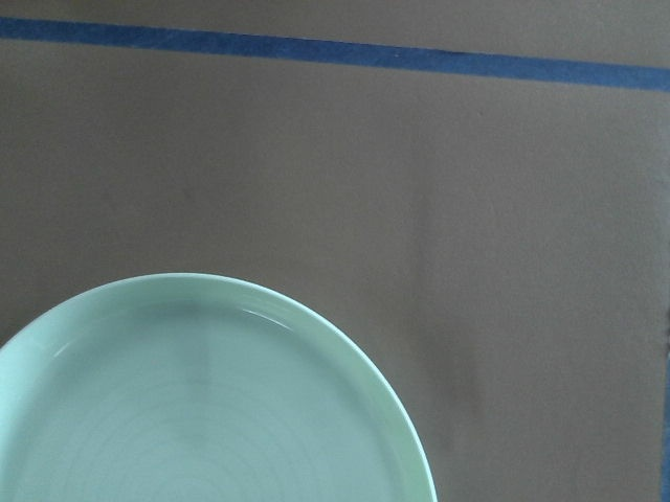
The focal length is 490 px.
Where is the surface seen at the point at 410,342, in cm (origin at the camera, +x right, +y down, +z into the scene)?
(3.1, 3.7, 19.9)

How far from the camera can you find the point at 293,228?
0.676ft

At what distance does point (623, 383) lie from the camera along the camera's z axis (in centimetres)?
19.3

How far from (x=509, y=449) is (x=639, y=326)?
72 millimetres

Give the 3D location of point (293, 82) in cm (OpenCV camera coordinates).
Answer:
(-1.8, -7.4, 21.1)

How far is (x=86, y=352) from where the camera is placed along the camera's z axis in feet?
0.68

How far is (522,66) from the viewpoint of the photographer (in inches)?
8.13

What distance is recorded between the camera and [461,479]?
0.637ft

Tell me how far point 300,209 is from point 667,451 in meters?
0.18

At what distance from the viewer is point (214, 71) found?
0.21 meters

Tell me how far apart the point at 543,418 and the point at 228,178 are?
0.16m

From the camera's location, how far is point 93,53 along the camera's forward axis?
218 millimetres

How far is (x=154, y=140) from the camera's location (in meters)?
0.21

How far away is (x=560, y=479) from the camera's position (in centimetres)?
19.2

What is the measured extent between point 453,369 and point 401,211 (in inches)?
2.68

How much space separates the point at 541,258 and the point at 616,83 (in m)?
0.08

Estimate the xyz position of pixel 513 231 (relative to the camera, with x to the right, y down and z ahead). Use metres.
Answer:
(0.074, -0.009, 0.201)

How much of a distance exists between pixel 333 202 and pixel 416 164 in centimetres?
3.8
